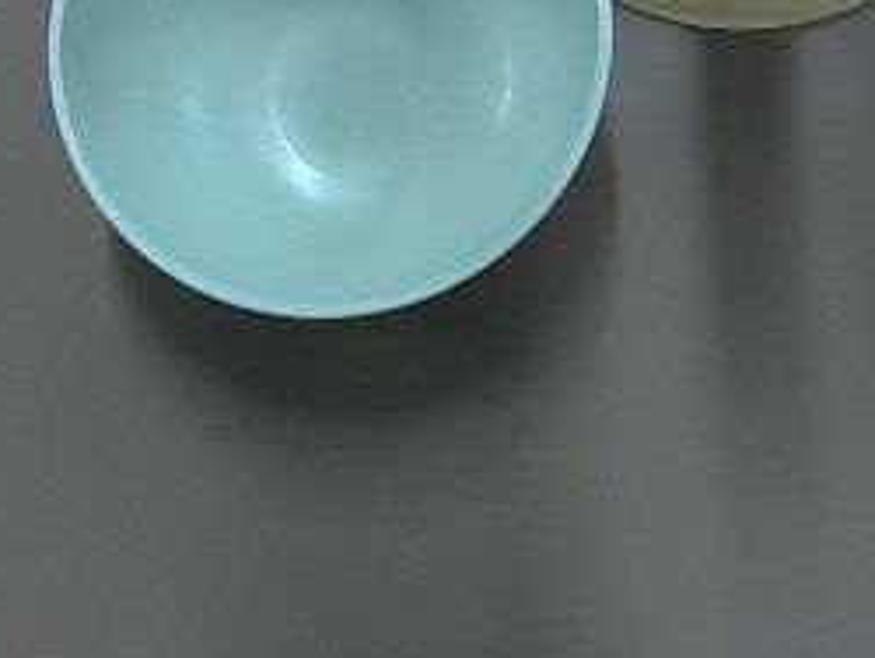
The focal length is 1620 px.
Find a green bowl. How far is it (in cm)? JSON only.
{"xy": [330, 43], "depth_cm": 43.8}
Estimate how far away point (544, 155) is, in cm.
39.9
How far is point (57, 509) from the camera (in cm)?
43.0
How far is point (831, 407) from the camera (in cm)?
42.4
